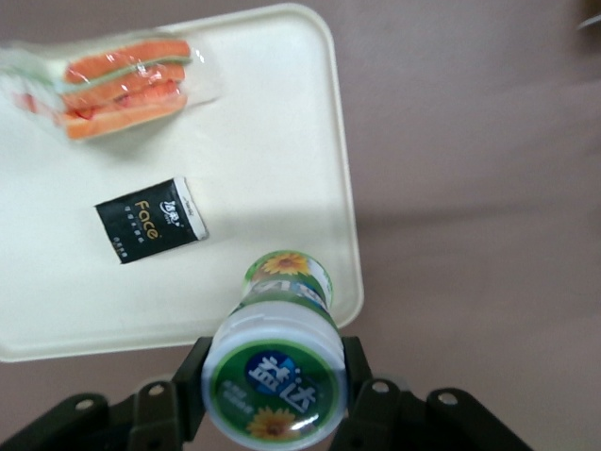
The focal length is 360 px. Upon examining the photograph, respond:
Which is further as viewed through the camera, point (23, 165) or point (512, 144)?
point (23, 165)

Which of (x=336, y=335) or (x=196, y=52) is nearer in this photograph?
(x=336, y=335)

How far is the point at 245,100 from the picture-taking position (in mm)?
295

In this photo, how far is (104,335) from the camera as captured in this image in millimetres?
357

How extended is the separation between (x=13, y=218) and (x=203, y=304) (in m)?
0.191

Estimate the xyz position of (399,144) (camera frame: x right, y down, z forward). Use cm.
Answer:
(8.1, -6.6, 29.6)

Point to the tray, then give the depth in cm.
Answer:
(273, 104), 29.4 cm

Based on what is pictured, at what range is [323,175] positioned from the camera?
0.304 metres

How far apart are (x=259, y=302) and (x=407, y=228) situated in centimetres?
20.4

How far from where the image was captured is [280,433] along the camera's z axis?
0.132 m

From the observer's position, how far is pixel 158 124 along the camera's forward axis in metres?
0.304

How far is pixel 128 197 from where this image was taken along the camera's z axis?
292mm

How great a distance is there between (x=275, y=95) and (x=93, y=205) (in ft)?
0.620

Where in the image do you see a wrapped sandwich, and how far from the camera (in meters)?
(112,78), 0.226 meters

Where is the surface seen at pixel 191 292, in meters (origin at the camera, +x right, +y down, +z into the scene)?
(-0.101, 0.063, 0.338)

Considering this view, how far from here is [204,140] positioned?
304 millimetres

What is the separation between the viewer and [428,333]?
0.334 metres

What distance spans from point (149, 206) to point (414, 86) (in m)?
0.231

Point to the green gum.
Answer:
(276, 372)

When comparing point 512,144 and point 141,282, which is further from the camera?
point 141,282

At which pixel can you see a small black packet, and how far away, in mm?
(150,230), 296 mm
